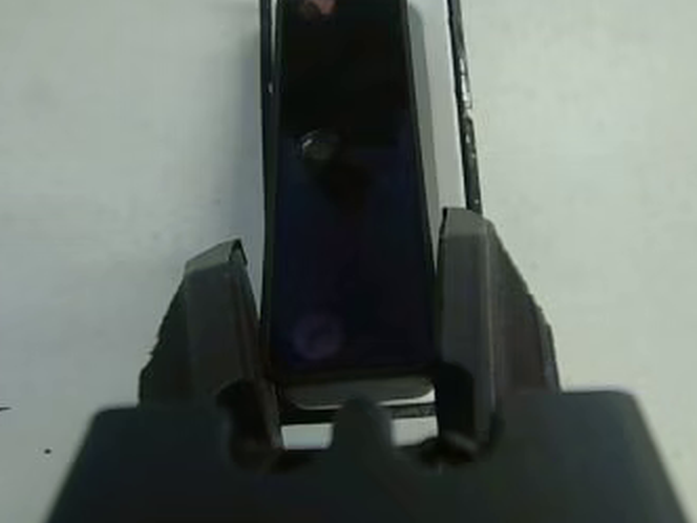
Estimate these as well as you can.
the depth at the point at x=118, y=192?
158 millimetres
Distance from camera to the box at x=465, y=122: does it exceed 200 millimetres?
No
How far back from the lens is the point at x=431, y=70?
149 millimetres
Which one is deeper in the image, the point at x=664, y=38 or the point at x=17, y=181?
The point at x=664, y=38
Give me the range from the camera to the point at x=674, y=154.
174 millimetres
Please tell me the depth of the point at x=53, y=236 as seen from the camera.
155 millimetres
